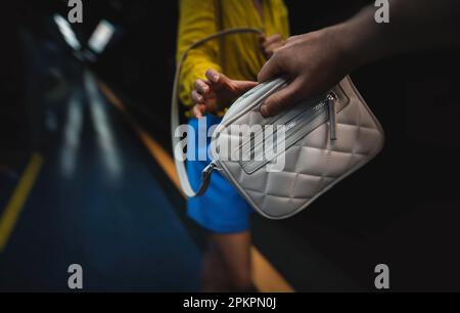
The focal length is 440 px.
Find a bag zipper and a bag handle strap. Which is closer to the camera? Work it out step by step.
Bag zipper: pixel (293, 130), depth: about 55.2 cm
Bag handle strap: pixel (175, 118), depth: about 67.8 cm
Depths: 55.2 < 67.8
Answer: bag zipper
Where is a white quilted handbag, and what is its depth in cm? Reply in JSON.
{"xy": [303, 143], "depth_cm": 56.0}
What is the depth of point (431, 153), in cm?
81.2
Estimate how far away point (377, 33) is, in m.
0.46
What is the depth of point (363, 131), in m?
0.58
